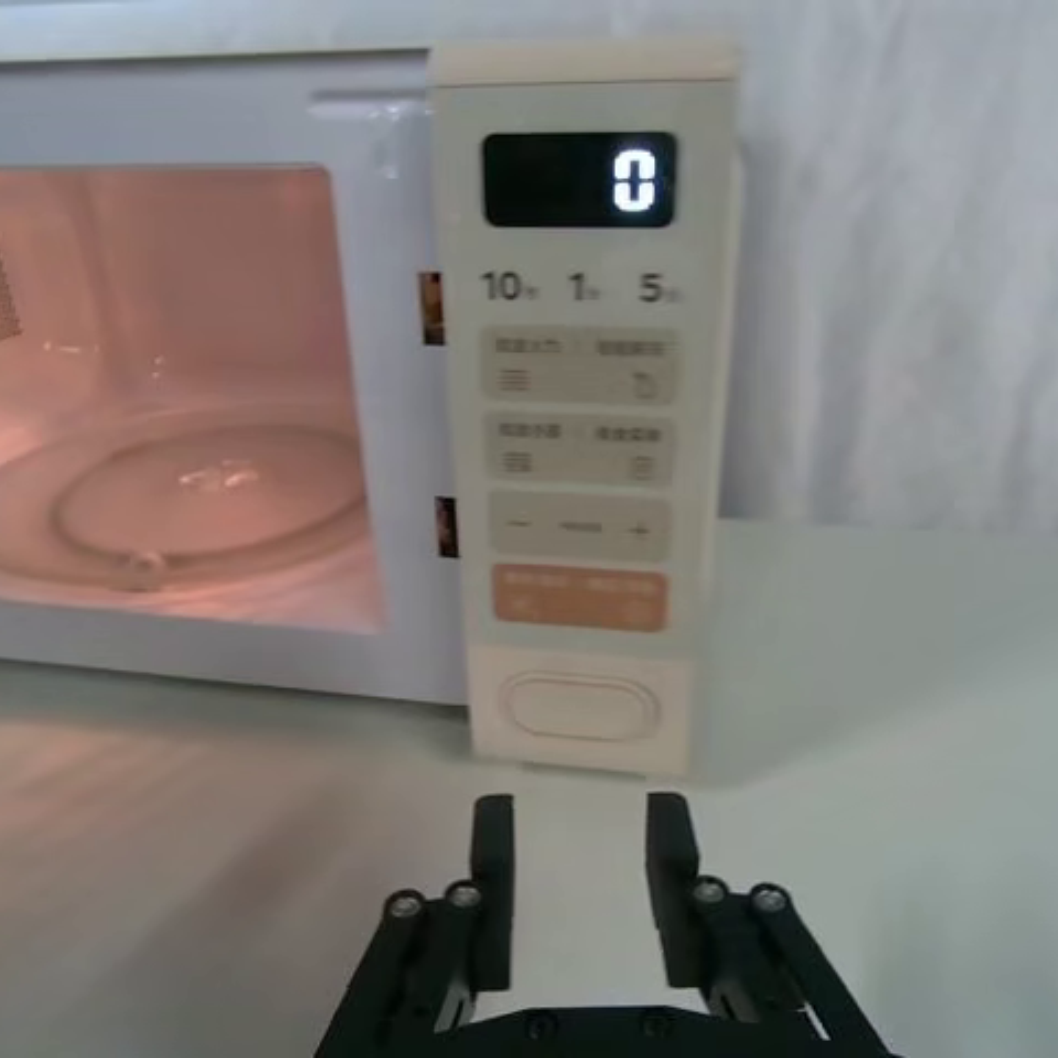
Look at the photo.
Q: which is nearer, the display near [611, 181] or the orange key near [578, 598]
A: The display
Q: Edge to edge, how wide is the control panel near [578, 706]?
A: Approx. 8.2 cm
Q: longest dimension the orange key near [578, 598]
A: Approx. 5.8 cm
